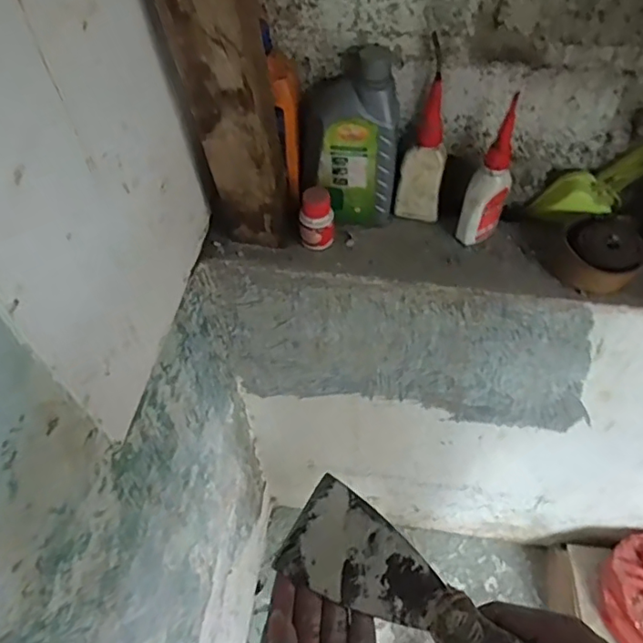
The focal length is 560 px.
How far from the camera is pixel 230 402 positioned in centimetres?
90.6

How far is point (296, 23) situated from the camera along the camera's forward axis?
586 millimetres

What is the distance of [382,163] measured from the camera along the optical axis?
0.64 meters

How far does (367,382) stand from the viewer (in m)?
0.85

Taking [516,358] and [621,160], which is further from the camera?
[516,358]

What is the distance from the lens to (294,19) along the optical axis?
582 millimetres

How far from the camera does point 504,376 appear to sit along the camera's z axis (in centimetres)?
78.0

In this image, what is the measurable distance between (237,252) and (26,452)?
362 mm

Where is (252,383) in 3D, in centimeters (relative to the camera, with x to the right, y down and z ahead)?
(-11.4, 10.3, 92.6)

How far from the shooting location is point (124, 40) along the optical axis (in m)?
0.45

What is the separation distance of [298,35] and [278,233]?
216mm

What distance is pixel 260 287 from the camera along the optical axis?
71.9 centimetres

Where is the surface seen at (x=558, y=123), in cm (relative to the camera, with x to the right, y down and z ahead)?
(26.6, -22.2, 62.7)

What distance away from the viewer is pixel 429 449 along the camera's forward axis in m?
1.00

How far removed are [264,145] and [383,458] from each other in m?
0.70

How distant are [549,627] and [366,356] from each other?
0.50 metres

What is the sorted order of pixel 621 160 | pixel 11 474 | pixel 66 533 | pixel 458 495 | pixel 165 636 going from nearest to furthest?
pixel 11 474, pixel 66 533, pixel 621 160, pixel 165 636, pixel 458 495

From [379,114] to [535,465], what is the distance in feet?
2.26

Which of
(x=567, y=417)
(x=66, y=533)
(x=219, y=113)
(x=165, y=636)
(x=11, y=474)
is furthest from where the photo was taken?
(x=567, y=417)

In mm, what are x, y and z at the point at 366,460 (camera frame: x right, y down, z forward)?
(88, 271, 1091)

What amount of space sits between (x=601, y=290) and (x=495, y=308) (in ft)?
0.38

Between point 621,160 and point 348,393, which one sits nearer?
point 621,160

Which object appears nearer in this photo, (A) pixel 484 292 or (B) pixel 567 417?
(A) pixel 484 292
